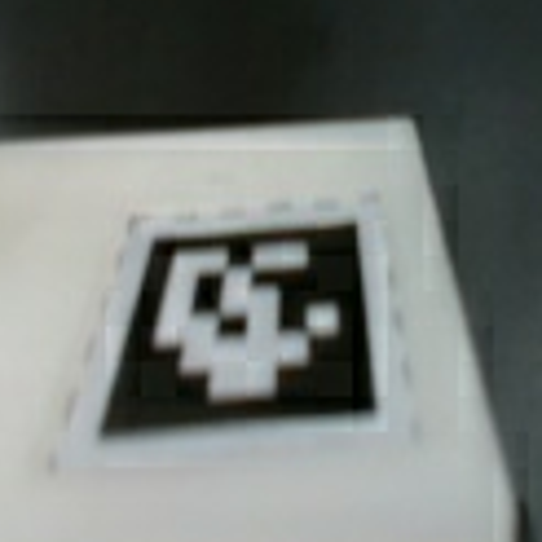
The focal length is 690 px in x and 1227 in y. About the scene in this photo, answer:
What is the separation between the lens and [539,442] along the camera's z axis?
14.8 centimetres

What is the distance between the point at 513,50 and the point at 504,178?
0.015m

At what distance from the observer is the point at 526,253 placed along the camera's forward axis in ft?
0.454

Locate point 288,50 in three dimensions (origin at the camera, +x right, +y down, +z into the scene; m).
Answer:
(0.003, -0.024, 0.132)

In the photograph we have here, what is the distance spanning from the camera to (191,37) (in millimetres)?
132

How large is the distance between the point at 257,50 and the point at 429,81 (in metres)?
0.033

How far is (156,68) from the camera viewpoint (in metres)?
0.134

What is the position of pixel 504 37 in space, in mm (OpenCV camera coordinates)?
(44, -25, 128)

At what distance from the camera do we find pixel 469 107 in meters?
0.132

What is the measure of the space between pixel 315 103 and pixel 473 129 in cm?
3.1

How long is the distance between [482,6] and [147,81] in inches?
2.54

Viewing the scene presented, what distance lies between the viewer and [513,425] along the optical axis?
0.148 m

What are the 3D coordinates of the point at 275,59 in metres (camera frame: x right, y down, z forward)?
(0.001, -0.023, 0.132)

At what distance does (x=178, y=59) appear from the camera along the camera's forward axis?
134mm

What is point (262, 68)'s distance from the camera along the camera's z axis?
0.133 m

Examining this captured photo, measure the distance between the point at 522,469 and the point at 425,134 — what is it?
1.93 inches

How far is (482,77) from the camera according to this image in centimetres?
13.0
